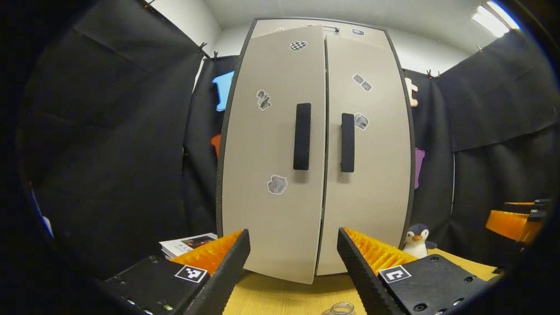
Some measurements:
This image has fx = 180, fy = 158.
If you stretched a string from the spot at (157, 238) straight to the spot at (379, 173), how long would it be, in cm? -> The distance separating the spot at (157, 238) and the spot at (379, 173) is roughly 103 centimeters.
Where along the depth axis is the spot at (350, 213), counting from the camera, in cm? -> Seen from the camera, the spot at (350, 213) lies at a depth of 35 centimeters.
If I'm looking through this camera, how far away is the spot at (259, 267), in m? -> In this image, the depth of the spot at (259, 267) is roughly 0.37 meters.
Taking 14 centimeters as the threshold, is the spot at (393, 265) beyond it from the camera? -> No.
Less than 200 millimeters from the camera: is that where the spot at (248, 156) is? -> No.
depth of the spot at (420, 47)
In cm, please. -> From where the picture was taken, the spot at (420, 47) is about 109 centimeters away.
